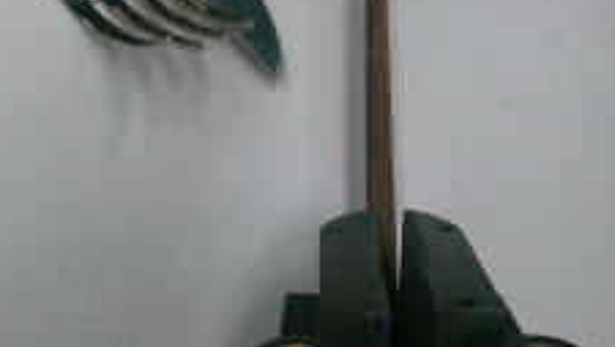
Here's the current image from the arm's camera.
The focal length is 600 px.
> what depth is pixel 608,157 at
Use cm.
14
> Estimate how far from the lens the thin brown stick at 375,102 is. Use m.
0.14
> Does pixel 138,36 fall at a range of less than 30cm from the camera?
yes
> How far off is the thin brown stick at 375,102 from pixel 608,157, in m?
0.06
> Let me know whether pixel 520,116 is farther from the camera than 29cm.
no
